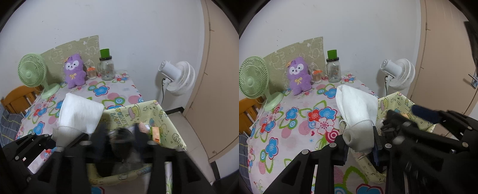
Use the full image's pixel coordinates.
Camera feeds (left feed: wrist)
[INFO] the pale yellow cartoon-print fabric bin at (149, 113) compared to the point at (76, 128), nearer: the point at (76, 128)
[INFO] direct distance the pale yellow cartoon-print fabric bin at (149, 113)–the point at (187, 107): 1167 millimeters
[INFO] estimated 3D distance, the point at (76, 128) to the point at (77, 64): 499 millimeters
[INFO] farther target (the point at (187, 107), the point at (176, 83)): the point at (187, 107)
